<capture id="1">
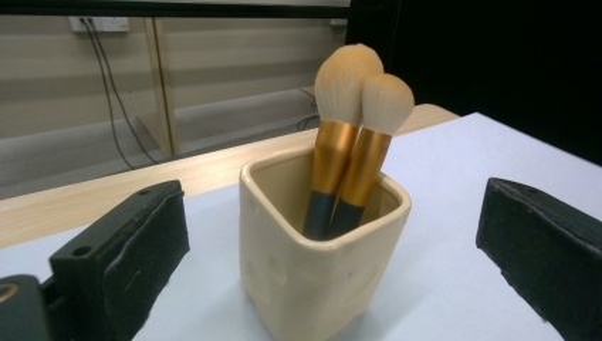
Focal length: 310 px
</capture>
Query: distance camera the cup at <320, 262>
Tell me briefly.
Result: In camera coordinates, the cup at <320, 262> has a depth of 144 mm.
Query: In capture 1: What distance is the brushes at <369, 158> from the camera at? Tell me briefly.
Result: Along the camera's viewing axis, the brushes at <369, 158> is 180 mm out.
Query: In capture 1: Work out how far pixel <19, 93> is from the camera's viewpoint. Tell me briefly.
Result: The distance from the camera to pixel <19, 93> is 997 mm.
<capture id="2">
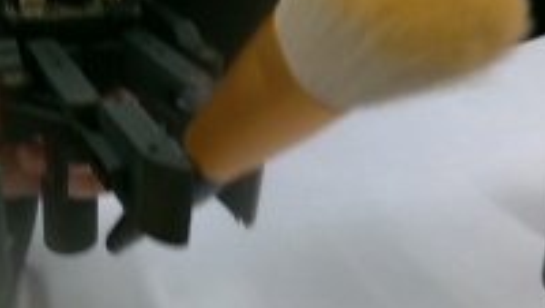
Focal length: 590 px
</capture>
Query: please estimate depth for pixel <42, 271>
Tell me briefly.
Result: Seen from the camera, pixel <42, 271> lies at a depth of 366 mm.
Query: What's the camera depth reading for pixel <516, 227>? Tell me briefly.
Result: Pixel <516, 227> sits 337 mm from the camera.
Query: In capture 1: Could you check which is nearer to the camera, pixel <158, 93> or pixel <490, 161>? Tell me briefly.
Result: Between pixel <158, 93> and pixel <490, 161>, the one closer to the camera is pixel <490, 161>.
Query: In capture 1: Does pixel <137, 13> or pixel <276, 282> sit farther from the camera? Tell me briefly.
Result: Seen from the camera, of pixel <137, 13> and pixel <276, 282> the further one is pixel <137, 13>.
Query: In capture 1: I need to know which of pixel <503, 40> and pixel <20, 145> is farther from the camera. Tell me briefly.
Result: Of pixel <503, 40> and pixel <20, 145>, the more remote from the camera is pixel <20, 145>.
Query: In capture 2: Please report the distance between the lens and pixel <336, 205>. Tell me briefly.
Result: From the lens, pixel <336, 205> is about 383 mm away.
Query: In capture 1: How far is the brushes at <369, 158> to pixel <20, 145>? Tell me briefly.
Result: The vector from the brushes at <369, 158> to pixel <20, 145> has a length of 1385 mm.
